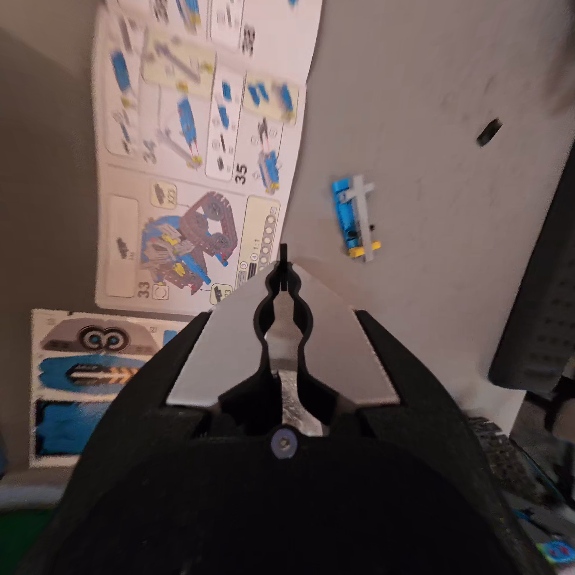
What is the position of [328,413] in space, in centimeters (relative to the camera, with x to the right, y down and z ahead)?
(1.2, 3.8, 7.2)

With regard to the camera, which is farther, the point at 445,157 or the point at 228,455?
the point at 445,157

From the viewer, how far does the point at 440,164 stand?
0.729 feet

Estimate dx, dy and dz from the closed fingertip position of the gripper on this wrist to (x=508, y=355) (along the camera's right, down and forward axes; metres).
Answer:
(0.253, 0.092, 0.124)

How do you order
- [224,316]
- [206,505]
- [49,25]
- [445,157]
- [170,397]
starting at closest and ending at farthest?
[206,505], [170,397], [224,316], [49,25], [445,157]

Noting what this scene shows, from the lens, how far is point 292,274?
0.12 metres

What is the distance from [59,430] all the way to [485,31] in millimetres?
480

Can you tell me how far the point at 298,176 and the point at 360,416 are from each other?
0.18 meters

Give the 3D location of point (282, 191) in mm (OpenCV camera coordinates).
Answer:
(-4, -73, 183)

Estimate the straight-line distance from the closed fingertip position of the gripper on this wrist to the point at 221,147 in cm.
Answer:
9.3

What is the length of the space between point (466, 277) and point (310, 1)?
26.8cm

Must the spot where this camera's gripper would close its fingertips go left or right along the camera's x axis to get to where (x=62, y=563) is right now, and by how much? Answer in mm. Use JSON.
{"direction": "left", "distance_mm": 35}

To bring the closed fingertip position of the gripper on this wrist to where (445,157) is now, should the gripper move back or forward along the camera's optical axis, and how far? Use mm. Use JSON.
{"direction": "forward", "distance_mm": 69}

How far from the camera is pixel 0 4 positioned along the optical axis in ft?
0.44

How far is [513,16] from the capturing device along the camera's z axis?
0.21m

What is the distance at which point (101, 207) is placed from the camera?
0.16 metres

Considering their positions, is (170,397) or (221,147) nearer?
(170,397)

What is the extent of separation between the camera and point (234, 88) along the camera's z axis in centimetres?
15.9

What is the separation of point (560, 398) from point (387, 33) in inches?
20.51

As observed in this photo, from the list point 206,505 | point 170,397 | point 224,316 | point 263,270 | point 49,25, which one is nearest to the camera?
point 206,505

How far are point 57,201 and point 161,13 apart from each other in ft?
0.44

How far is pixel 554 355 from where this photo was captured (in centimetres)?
28.4

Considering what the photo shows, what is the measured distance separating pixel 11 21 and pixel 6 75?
2.8 cm

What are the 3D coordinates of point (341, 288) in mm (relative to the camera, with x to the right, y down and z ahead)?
(51, 1, 225)

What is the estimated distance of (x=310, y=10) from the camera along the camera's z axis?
16.1 centimetres

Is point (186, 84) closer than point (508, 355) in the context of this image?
Yes

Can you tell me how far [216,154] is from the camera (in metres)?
0.17
